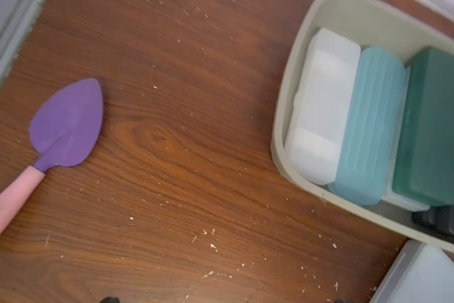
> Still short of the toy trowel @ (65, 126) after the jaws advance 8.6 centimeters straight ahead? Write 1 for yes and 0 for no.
1
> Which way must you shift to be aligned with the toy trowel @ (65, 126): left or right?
left
